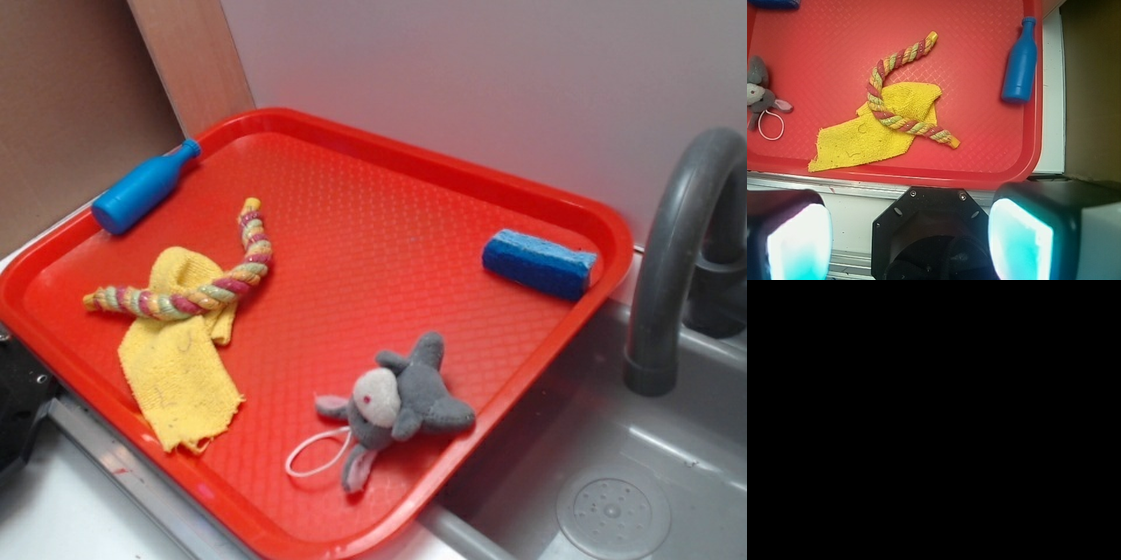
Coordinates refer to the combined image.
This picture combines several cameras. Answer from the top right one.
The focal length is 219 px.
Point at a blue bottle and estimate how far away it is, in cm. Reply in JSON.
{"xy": [1019, 63], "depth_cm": 25.4}
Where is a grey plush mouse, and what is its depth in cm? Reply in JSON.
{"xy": [755, 92], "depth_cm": 25.3}
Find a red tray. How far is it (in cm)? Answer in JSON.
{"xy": [966, 82], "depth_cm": 28.0}
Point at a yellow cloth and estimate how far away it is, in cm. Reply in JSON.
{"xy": [867, 138], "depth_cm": 26.9}
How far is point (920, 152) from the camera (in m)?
0.277
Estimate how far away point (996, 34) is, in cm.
28.3
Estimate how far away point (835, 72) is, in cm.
28.7
